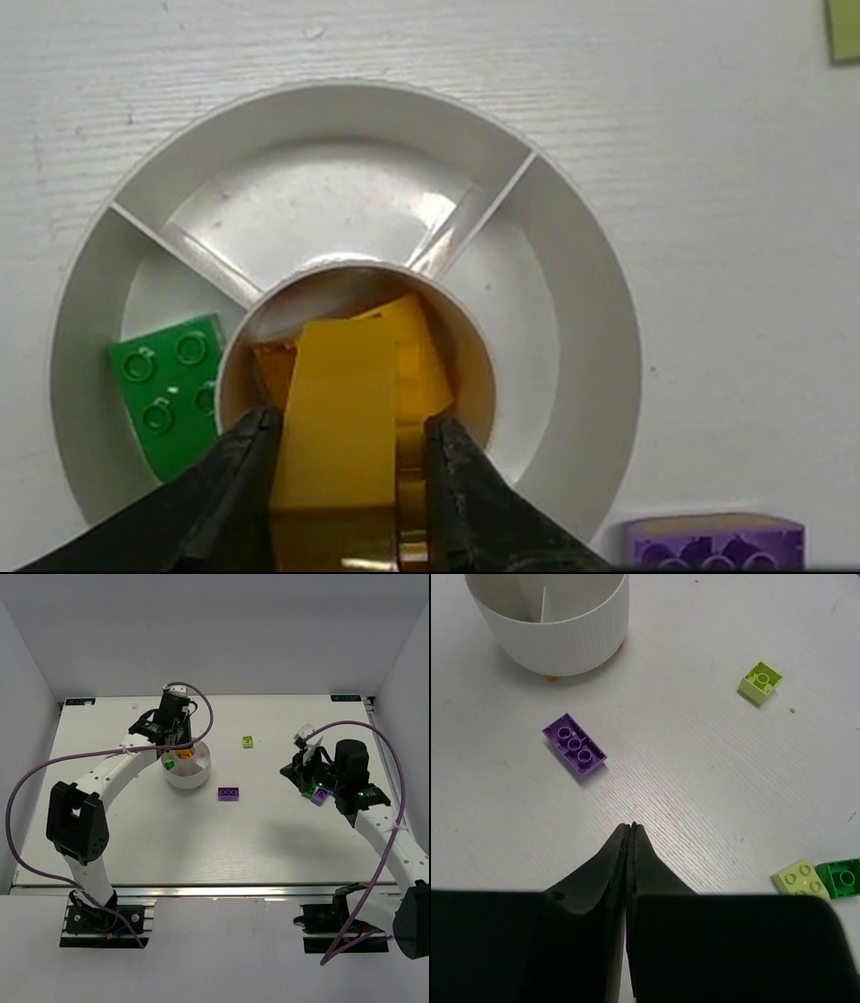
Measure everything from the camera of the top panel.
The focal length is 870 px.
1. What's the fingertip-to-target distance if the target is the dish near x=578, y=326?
about 121 millimeters
